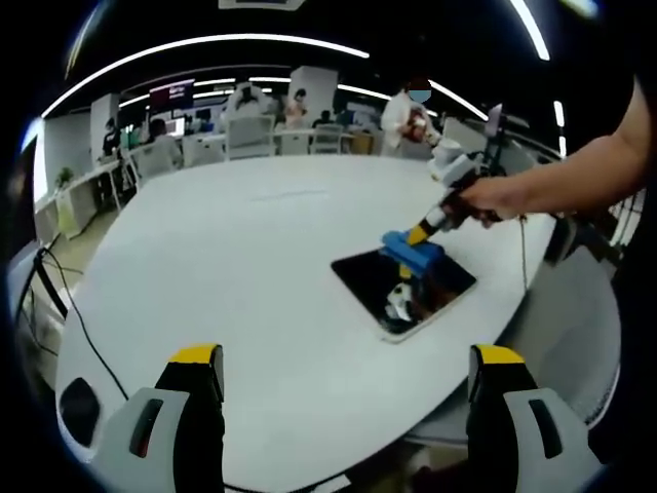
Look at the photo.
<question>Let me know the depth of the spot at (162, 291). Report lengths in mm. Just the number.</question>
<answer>249</answer>
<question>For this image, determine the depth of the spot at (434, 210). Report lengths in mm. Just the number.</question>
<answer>330</answer>
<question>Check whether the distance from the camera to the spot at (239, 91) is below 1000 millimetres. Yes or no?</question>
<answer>no</answer>
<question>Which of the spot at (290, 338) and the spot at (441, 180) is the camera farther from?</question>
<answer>spot at (441, 180)</answer>
